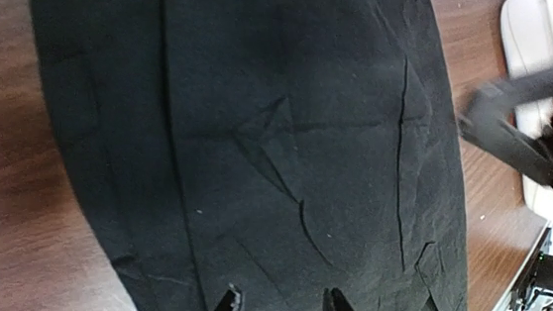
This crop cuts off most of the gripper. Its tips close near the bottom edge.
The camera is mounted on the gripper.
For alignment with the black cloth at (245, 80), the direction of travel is left.
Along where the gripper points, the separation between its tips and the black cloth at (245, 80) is 3.1 in.
